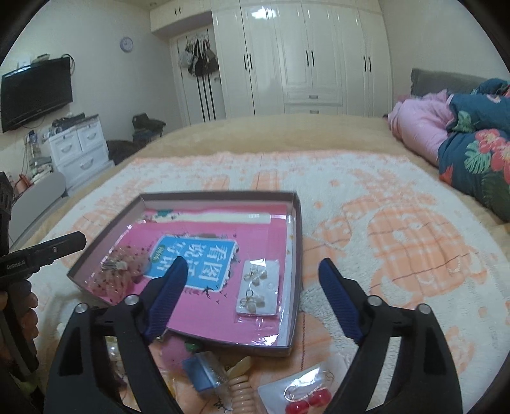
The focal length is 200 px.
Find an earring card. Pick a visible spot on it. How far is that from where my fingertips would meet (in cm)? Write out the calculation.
Where the fingertips would meet: at (254, 263), depth ≈ 12.9 cm
Earring card: at (259, 288), depth ≈ 18.6 cm
Forward = object depth − fingertip depth = 18.6 − 12.9 = 5.7 cm
Right of the fingertips ≈ 0.5 cm
Down from the fingertips ≈ 4.3 cm
Straight-line distance = √(forward² + right² + down²) = √(5.7² + 0.5² + 4.3²) = 7.2 cm
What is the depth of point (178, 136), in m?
1.061
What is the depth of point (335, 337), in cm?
13.6
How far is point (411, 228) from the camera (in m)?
0.229
